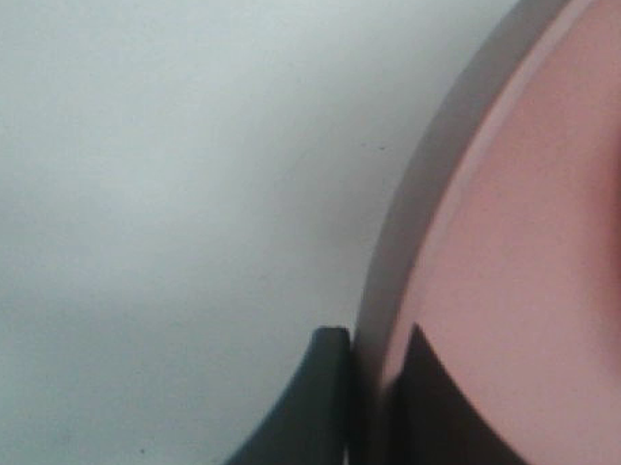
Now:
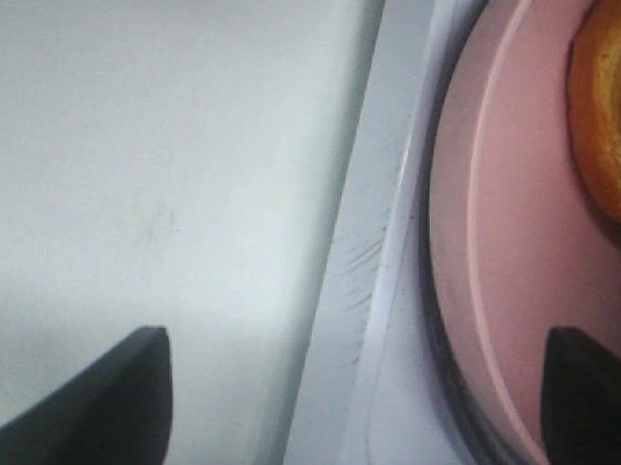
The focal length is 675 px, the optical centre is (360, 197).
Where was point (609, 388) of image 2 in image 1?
on the gripper
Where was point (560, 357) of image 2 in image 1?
on the gripper
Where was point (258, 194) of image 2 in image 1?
out of view
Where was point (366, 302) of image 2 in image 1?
out of view
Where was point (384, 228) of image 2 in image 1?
out of view
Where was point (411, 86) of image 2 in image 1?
out of view
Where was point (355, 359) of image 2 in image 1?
out of view
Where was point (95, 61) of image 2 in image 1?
out of view
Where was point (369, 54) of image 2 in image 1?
out of view
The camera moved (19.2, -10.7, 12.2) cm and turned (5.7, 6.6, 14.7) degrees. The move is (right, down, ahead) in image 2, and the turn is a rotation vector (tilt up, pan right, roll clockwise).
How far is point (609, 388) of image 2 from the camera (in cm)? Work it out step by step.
In image 1: it moves with the camera, so can't triangulate
Estimated depth: about 9.6 cm
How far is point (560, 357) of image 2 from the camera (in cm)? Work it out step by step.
In image 1: it moves with the camera, so can't triangulate
Estimated depth: about 11.3 cm
